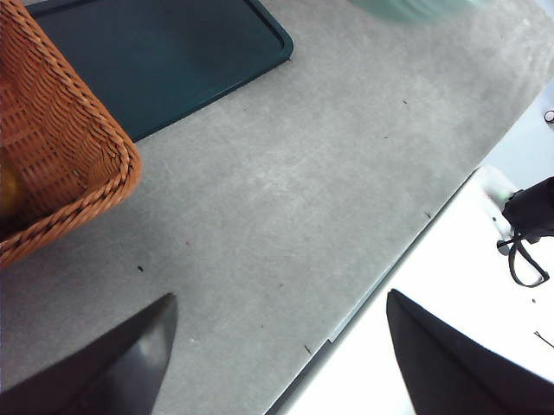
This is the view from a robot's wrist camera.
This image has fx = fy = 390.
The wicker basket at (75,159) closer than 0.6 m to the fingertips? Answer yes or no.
yes
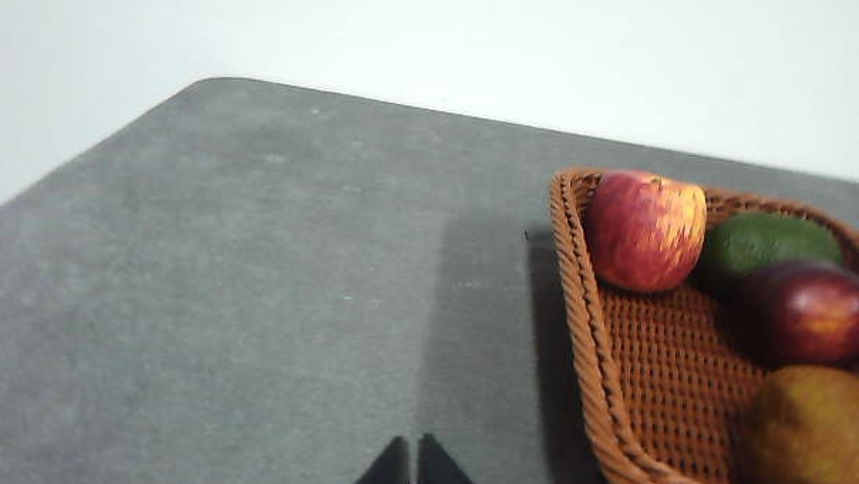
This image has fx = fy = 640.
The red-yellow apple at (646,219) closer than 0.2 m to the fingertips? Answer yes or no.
no
